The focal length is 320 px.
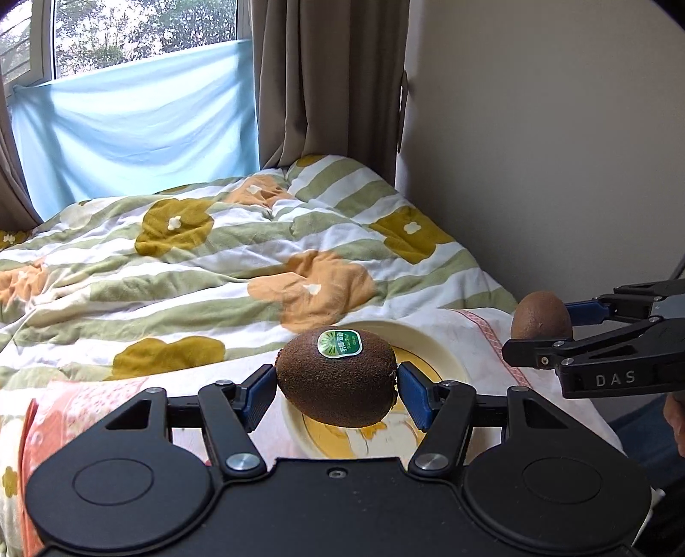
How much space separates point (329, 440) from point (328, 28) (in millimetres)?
1223

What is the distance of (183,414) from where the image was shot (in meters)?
0.091

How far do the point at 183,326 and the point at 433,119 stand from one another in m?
1.121

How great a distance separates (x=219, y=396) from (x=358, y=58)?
1363mm

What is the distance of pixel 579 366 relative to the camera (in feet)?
0.377

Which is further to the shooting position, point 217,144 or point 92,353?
point 217,144

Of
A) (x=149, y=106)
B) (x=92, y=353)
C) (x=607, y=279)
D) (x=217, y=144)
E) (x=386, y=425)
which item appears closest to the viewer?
(x=386, y=425)

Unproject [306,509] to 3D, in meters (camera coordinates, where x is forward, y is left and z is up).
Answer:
(0.049, 0.006, -0.039)

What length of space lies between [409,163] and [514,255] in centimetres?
64.4

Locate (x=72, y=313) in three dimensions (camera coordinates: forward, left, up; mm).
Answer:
(596, 663, -41)

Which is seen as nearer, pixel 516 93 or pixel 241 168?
pixel 516 93

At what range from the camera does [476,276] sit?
2.350 ft

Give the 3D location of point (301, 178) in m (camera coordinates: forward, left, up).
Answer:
(1.108, 0.134, 0.432)

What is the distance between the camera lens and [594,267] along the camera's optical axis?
0.632m

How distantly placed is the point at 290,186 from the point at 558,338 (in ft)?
3.637

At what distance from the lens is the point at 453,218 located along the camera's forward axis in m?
1.137

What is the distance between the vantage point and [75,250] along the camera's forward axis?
752 mm

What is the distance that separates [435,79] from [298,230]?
817 millimetres

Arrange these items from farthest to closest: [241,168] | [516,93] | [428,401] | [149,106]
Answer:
[241,168], [149,106], [516,93], [428,401]

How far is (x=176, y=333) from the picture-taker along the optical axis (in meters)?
0.605

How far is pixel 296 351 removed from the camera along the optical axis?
0.142 m

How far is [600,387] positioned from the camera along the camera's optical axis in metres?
0.104

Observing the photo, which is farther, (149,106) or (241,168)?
(241,168)
